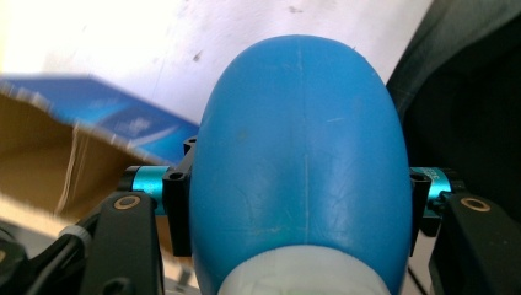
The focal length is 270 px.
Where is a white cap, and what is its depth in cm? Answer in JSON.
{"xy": [294, 269], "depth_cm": 5.5}
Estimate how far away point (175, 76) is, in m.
0.38
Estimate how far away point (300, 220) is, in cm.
6.3
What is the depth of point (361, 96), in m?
0.08
